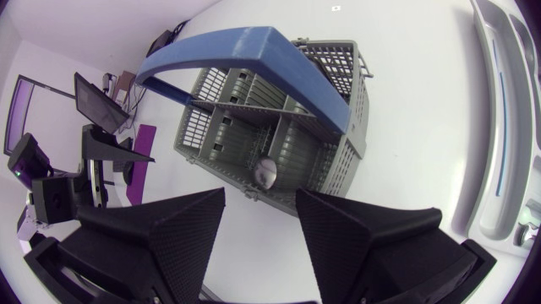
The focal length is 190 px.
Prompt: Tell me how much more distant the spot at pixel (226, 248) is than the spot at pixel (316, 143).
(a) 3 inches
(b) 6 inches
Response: (a) 3 inches

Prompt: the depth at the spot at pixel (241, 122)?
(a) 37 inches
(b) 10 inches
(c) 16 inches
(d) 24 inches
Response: (b) 10 inches

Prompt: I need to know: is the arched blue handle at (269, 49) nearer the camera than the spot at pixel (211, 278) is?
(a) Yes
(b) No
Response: (a) Yes

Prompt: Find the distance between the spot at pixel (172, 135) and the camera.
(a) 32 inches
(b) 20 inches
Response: (b) 20 inches

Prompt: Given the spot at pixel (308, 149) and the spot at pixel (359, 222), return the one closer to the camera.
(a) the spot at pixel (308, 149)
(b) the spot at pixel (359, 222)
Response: (b) the spot at pixel (359, 222)

